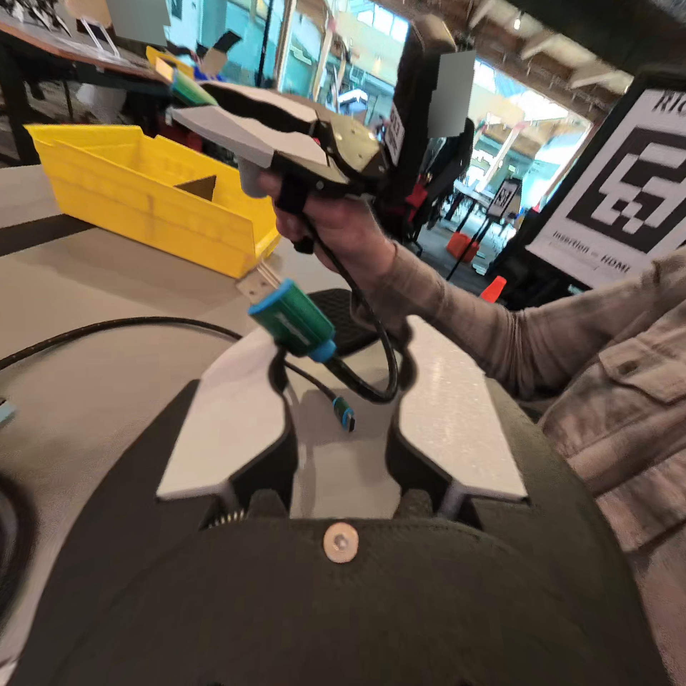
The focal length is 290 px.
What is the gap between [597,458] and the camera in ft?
0.81

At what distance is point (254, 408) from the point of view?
7.9cm

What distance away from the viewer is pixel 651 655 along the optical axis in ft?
0.14

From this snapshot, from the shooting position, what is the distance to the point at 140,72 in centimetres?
186.2

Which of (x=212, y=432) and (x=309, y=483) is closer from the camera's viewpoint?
(x=212, y=432)

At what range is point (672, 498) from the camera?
19.2 centimetres

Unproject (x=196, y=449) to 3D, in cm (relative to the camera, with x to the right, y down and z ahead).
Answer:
(-3.5, 2.5, 6.9)

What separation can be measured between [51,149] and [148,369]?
0.32 m

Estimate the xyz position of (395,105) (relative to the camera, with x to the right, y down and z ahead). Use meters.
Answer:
(0.040, -0.184, 0.223)

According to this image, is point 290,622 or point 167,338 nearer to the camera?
point 290,622

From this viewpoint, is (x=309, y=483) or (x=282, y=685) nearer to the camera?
(x=282, y=685)

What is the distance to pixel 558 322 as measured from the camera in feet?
1.21

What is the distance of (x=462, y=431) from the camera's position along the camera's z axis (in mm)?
73

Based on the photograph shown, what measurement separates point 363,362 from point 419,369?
1.051 ft

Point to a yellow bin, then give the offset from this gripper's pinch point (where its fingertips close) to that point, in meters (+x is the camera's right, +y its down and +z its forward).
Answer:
(148, 193), offset (-0.256, -0.187, 0.236)

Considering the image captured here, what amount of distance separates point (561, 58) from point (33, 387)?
26.074 ft

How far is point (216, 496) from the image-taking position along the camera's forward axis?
0.198 ft

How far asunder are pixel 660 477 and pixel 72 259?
0.62 meters
